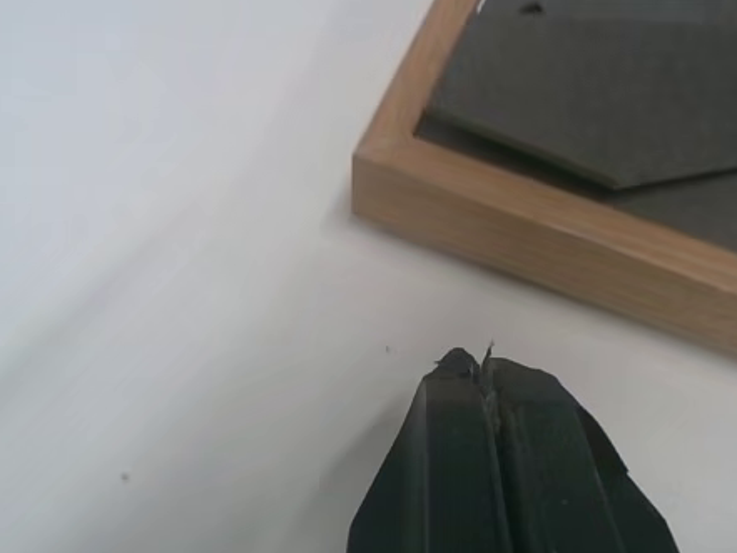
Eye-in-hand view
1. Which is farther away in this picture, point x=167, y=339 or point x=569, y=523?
Point x=167, y=339.
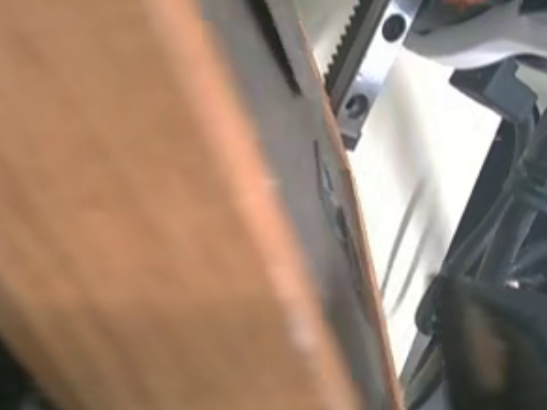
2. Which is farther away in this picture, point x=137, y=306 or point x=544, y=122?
Point x=544, y=122.
